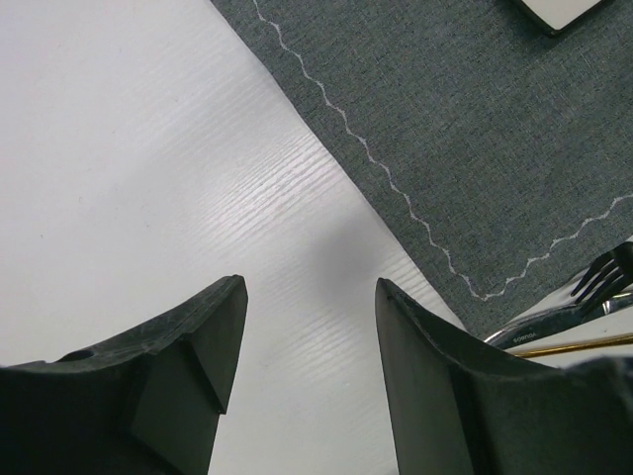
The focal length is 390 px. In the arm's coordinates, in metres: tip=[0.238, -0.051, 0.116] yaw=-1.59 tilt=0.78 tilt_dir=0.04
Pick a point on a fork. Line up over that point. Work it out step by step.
Fork: pixel (609, 272)
Going straight down, the gripper lands at: (326, 247)
Gap right in the picture ≈ 0.182 m
Gap up in the picture ≈ -0.014 m
Picture right, in the arm's axes = (cos(yaw), sin(yaw)) = (cos(-1.59), sin(-1.59)) = (-0.019, -1.000)
Picture up, in the arm's axes = (-sin(yaw), cos(yaw)) = (1.000, -0.019)
Move = gap right × picture right + gap up × picture up = 0.182 × (-0.019, -1.000) + (-0.014) × (1.000, -0.019) = (-0.017, -0.182) m
New position = tip + move = (0.238, -0.051) + (-0.017, -0.182) = (0.221, -0.233) m
Distance to move = √((-0.017)² + (-0.182)²) = 0.183 m
Lined up before the move (within 0.02 m)? 0.183 ≥ 0.02, so no
